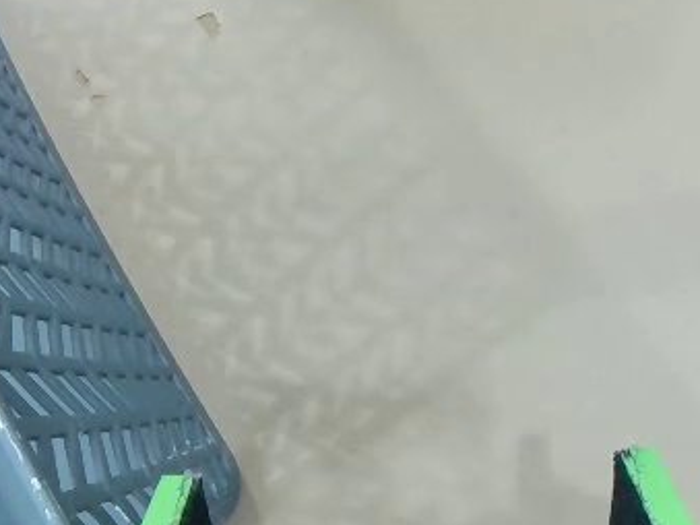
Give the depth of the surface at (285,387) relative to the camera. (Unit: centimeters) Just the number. 25.7
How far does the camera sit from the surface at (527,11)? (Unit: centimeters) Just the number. 25.7
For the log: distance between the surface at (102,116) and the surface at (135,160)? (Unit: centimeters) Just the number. 2.6
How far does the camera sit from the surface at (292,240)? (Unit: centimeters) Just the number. 26.4
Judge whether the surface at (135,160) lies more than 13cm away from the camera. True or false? true
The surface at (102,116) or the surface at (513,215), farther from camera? surface at (102,116)
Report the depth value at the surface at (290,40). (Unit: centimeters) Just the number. 27.4
